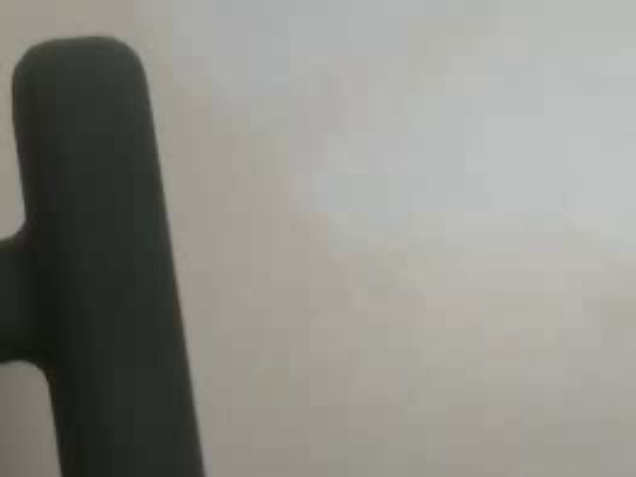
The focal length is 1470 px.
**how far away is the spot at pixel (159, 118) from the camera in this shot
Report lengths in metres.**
0.233 metres

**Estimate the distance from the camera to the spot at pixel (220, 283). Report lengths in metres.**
0.228 metres

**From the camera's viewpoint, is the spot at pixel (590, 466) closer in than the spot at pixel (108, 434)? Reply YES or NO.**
NO

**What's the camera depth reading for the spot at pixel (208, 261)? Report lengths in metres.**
0.229 metres

